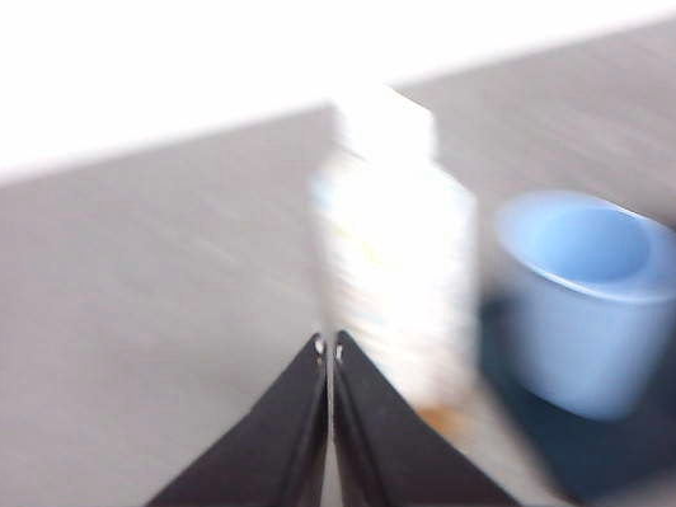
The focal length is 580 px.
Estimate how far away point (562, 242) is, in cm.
35.5
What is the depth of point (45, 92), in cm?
63.3
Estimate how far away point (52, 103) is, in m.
0.642
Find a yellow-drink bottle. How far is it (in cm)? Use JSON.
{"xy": [392, 250], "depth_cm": 23.9}
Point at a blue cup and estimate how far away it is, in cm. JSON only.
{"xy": [595, 294], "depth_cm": 28.7}
